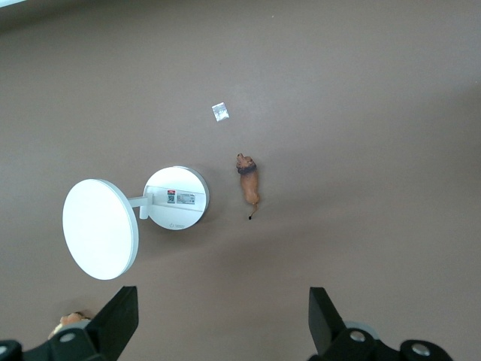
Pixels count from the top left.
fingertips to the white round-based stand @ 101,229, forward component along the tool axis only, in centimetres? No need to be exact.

around 16 centimetres

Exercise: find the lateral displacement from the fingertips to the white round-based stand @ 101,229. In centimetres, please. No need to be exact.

left: 15 centimetres

